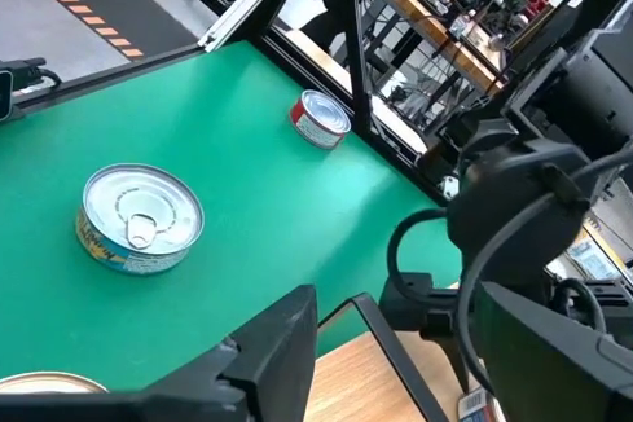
The gold-lidded tin located at (140, 220) lies ahead of the gripper tips, along the gripper axis, by 20.5 centimeters.
Measured left/right from the fingertips, the gold-lidded tin located at (140, 220) sits 17.0 centimeters left.
